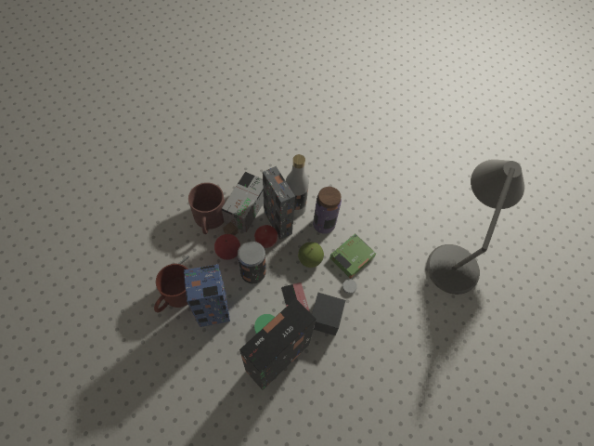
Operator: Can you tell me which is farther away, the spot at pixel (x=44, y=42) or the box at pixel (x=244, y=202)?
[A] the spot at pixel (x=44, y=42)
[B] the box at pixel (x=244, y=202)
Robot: [A] the spot at pixel (x=44, y=42)
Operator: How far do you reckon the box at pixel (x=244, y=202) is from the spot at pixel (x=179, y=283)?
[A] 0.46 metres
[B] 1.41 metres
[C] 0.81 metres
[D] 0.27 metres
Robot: [D] 0.27 metres
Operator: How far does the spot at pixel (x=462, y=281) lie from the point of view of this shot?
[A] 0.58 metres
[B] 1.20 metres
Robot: [B] 1.20 metres
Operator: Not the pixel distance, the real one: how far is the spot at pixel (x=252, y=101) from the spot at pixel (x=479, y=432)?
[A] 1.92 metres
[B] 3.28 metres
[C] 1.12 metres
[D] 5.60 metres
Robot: [C] 1.12 metres
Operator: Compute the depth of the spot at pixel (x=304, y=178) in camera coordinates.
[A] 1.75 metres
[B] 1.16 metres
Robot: [B] 1.16 metres
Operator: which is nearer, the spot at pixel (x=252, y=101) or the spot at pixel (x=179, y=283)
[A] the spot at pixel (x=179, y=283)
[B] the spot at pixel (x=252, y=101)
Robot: [A] the spot at pixel (x=179, y=283)
